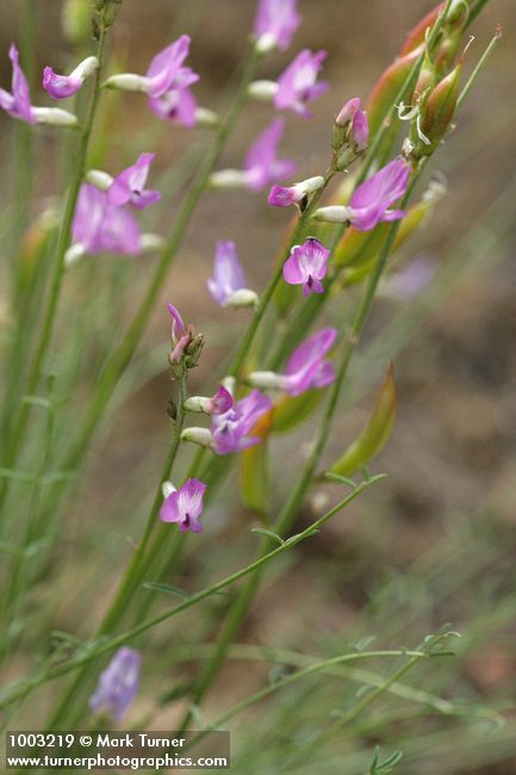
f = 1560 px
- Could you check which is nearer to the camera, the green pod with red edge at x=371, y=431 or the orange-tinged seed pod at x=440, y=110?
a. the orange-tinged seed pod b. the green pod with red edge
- a
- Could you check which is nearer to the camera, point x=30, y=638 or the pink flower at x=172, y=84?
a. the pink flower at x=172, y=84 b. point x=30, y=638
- a
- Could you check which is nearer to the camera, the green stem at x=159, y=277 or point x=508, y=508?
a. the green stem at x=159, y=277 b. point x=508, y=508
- a
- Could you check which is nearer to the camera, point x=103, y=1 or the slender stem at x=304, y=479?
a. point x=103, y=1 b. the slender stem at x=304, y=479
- a
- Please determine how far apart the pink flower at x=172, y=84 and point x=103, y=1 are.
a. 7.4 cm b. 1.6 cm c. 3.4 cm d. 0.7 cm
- c
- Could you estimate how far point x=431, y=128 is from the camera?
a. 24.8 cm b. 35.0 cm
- a
